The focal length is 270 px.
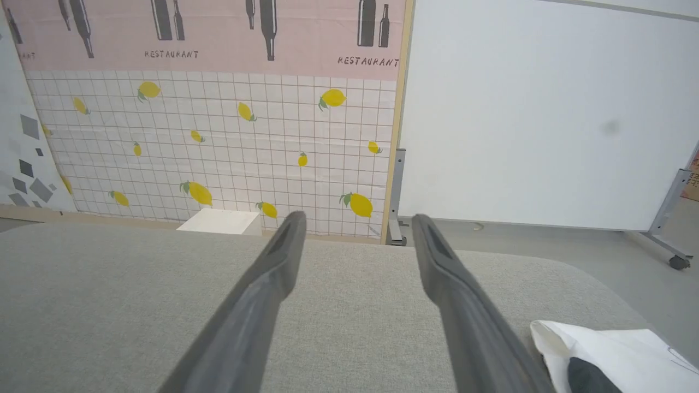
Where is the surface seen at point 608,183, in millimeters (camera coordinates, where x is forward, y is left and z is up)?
(1012, -1006, 54)

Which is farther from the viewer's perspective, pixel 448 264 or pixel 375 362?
pixel 375 362

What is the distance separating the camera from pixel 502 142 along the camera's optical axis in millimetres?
984

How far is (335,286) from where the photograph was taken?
0.348 m

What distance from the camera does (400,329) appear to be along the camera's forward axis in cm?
28.8

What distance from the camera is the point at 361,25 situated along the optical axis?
2.423 ft

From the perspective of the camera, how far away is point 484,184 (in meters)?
1.058

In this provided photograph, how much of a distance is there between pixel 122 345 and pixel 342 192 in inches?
28.78

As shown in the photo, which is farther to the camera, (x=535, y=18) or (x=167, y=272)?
(x=535, y=18)

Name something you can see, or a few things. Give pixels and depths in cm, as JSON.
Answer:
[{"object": "plain white board", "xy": [546, 109], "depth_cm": 92.7}, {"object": "garment", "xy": [617, 350], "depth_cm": 24.3}]

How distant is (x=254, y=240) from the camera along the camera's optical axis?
460mm

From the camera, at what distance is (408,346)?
0.271 m

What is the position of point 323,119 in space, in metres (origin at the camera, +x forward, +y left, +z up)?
(0.846, 0.084, 0.242)

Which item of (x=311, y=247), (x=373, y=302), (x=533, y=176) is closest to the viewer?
(x=373, y=302)

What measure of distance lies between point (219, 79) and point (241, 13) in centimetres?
20.1

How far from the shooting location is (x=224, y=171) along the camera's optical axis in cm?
94.8

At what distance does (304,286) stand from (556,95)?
1060mm

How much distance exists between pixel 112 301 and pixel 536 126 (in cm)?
121.1
